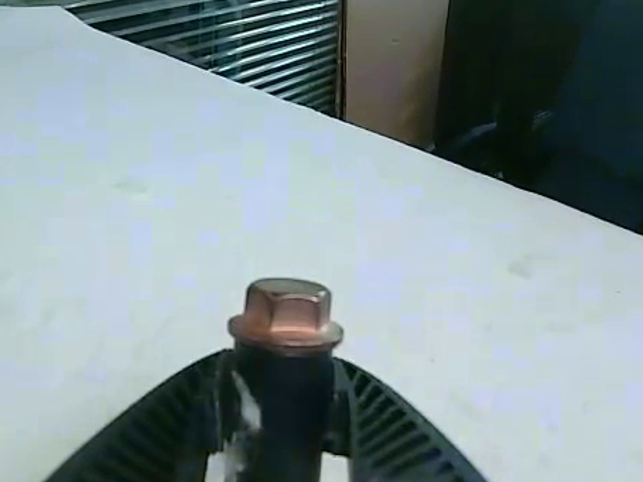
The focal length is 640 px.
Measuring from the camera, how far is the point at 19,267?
0.32 m

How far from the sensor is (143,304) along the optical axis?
309 millimetres

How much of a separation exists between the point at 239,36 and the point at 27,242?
29.73 inches

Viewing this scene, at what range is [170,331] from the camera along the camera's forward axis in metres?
0.30

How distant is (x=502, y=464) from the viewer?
0.846 ft

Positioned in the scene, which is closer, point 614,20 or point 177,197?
point 177,197

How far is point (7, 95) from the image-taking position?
1.597 ft

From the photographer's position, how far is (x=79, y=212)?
368 millimetres

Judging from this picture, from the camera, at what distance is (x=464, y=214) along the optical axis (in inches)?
16.58

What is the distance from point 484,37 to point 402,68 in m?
0.31

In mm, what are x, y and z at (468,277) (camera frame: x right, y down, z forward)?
(83, 21, 361)

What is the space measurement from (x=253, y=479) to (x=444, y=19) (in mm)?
1496

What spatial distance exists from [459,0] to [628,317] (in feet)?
4.25

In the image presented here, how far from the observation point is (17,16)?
25.29 inches

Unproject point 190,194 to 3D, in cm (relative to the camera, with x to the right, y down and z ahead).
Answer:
(-8.3, -2.9, 40.0)

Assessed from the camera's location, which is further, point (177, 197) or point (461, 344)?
point (177, 197)

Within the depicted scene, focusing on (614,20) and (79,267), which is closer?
(79,267)

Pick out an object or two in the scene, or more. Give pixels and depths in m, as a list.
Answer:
- copper bolt (284, 315): 0.116 m
- black sleeve (276, 440): 0.116 m
